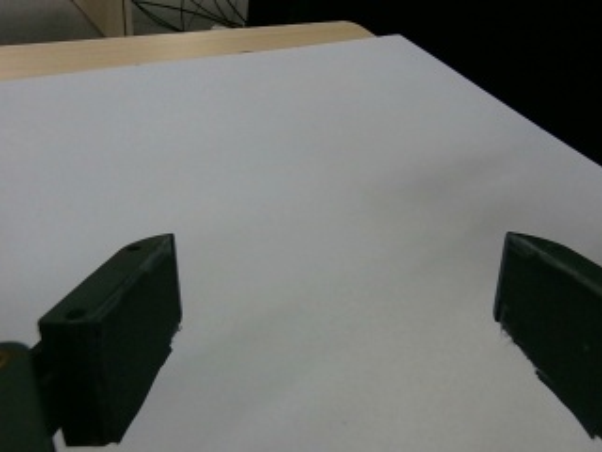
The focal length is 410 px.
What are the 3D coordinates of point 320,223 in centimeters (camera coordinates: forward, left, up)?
(31.3, -1.5, 0.2)

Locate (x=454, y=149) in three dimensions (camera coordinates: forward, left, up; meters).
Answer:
(0.437, -0.165, 0.082)

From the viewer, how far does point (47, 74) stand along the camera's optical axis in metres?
0.392

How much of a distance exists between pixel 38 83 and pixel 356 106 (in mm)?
301

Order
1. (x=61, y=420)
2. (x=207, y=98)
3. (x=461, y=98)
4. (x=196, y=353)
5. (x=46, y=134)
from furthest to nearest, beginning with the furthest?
(x=461, y=98) → (x=207, y=98) → (x=46, y=134) → (x=196, y=353) → (x=61, y=420)

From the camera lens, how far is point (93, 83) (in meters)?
0.364

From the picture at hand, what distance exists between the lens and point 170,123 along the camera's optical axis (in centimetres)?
35.2

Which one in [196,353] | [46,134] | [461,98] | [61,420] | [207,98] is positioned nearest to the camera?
[61,420]

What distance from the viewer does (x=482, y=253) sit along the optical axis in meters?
0.334

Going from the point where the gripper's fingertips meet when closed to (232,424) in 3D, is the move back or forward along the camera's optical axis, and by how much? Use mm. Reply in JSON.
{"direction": "forward", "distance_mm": 89}

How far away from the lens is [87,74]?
370 mm

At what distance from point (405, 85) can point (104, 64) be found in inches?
13.75

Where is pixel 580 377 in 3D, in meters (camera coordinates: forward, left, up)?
(0.071, -0.050, -0.027)

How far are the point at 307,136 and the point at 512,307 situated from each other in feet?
1.053

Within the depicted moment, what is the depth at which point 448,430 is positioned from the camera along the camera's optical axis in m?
0.225

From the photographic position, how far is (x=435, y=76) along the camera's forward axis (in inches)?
22.19

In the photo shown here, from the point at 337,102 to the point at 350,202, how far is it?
158 mm

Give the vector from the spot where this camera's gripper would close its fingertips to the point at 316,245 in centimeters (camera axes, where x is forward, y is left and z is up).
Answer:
(18.3, 0.0, -0.7)

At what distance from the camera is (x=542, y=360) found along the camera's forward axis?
3.13 inches

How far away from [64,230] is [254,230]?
120mm

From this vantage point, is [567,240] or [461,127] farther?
[461,127]

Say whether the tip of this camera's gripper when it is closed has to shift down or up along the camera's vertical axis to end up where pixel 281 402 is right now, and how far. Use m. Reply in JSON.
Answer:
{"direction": "down", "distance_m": 0.085}

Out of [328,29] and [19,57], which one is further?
[328,29]

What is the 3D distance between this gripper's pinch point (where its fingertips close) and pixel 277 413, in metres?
0.134

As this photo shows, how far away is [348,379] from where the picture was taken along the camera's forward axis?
233 millimetres

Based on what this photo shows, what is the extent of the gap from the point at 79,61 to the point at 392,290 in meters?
0.386

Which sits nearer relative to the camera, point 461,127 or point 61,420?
point 61,420
